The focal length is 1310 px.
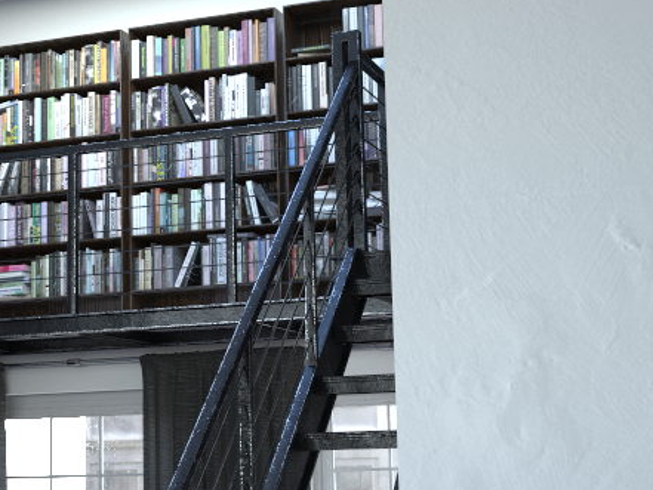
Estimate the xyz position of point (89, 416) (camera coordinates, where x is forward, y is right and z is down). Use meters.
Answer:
(7.38, -1.34, 0.97)

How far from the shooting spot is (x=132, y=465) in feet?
23.9

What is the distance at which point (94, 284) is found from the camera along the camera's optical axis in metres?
7.05

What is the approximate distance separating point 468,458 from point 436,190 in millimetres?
396

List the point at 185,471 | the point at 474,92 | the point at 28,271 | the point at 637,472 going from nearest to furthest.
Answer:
1. the point at 637,472
2. the point at 474,92
3. the point at 185,471
4. the point at 28,271

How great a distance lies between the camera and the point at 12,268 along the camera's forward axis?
7221mm

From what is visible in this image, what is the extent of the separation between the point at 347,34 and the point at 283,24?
2117 mm

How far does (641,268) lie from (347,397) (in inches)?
202

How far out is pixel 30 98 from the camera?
24.3 feet

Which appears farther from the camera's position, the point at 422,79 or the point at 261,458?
the point at 261,458

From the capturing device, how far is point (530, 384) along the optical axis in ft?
6.10

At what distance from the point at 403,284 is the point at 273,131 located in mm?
4209

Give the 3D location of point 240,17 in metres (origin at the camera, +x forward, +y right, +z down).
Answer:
(7.01, -0.46, -1.21)

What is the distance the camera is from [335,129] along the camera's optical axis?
477cm

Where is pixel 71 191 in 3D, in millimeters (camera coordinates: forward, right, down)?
(6399, -1240, -258)

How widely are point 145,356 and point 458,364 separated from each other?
532cm

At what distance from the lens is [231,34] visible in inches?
275

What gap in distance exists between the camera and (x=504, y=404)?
1867 millimetres

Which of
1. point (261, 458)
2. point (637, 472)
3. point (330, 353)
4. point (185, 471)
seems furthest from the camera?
point (261, 458)

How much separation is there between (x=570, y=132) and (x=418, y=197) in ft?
0.79

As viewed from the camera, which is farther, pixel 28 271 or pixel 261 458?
pixel 28 271

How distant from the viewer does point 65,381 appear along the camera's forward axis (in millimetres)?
7322
